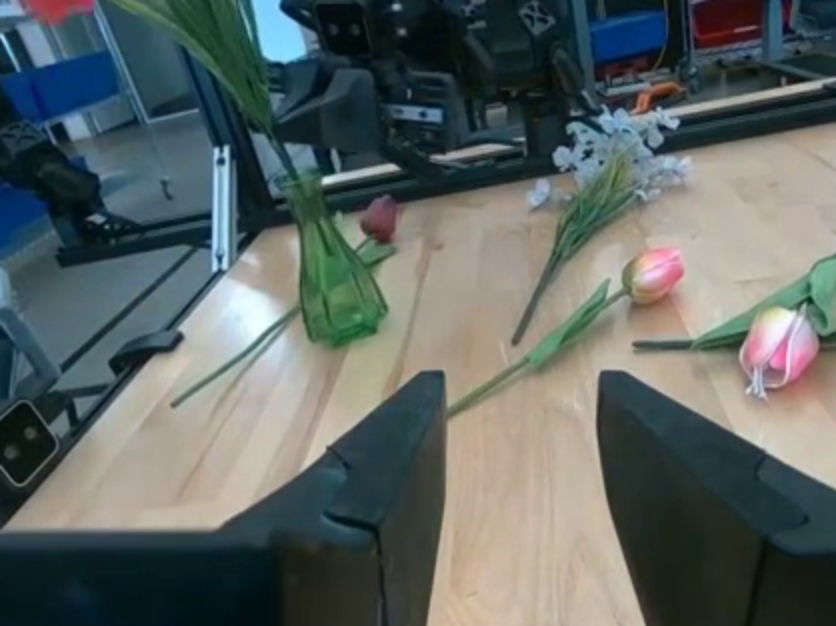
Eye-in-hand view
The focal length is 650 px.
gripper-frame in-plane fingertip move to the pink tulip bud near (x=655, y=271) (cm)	11.6 right and 8.9 down
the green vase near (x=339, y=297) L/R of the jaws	left
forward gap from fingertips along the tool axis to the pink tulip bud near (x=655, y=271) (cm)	31.1
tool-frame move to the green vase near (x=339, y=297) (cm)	10.6 left, 12.4 down and 35.3 forward
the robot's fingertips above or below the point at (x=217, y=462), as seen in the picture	above
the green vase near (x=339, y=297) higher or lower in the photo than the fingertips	higher
